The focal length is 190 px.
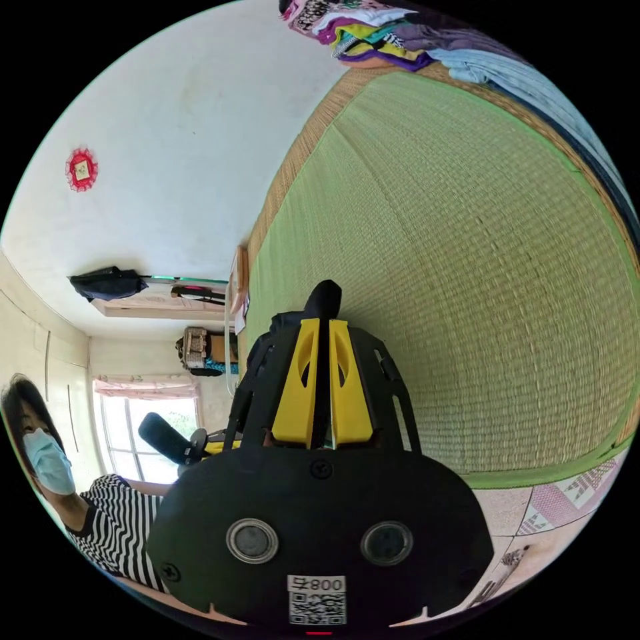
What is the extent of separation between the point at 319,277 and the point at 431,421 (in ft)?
1.323

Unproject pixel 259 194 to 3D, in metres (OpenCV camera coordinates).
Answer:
(-0.407, -0.843, 0.995)

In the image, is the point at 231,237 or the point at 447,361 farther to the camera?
the point at 231,237

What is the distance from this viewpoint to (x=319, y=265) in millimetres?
480

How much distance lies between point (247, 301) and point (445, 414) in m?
1.307

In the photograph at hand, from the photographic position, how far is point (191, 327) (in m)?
2.852

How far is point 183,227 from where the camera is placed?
1.067 m

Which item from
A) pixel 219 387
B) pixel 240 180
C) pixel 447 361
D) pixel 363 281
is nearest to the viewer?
pixel 447 361

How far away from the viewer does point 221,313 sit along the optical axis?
288.5 cm

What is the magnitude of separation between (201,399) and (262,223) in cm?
384.4

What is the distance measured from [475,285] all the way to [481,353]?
81mm

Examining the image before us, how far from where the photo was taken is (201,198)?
0.901m

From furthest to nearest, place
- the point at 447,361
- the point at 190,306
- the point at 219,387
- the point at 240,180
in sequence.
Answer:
the point at 219,387 → the point at 190,306 → the point at 240,180 → the point at 447,361

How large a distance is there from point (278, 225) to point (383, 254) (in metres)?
0.670

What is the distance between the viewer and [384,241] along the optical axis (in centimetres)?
29.6

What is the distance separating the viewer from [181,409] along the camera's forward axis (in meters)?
3.055

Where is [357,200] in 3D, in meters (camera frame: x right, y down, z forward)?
(0.075, -0.272, 0.352)

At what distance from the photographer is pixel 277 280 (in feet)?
2.500

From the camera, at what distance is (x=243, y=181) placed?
0.880 metres

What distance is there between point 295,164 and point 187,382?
13.659 ft

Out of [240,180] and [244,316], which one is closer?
[240,180]

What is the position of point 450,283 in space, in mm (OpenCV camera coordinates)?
(164, -53, 204)

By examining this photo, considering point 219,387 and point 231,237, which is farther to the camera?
point 219,387
